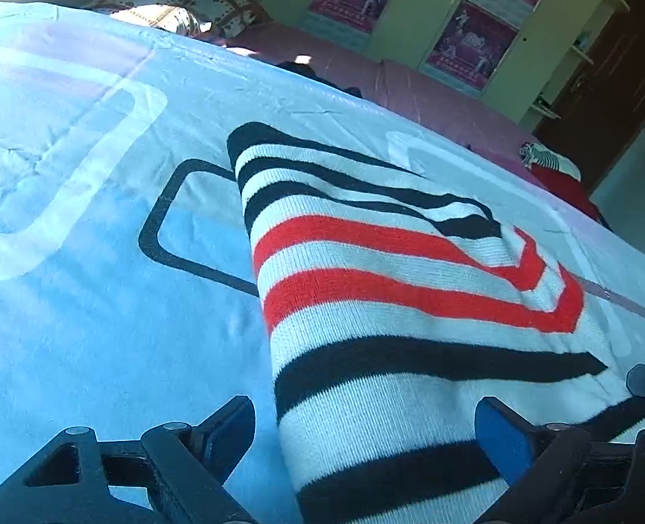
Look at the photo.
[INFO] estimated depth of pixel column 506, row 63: 2.336 m
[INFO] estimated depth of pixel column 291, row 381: 0.149 m
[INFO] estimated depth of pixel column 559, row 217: 0.504 m
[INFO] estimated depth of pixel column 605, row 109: 2.787 m
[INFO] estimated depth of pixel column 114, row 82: 0.328 m
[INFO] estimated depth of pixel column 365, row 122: 0.460 m
